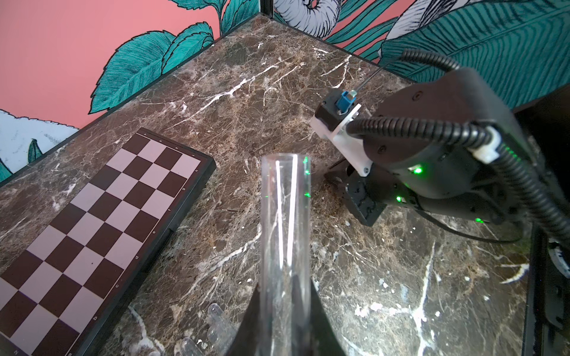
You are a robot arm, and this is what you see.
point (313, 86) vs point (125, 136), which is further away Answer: It's point (313, 86).
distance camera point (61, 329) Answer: It's about 0.213m away.
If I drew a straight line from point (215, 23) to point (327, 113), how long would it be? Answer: My estimate is 0.500m.
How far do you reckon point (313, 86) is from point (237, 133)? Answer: It comes to 0.203m.
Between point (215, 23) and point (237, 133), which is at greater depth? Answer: Point (215, 23) is the farther one.
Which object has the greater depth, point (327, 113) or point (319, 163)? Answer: I'd go with point (319, 163).
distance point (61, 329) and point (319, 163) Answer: About 0.378m.
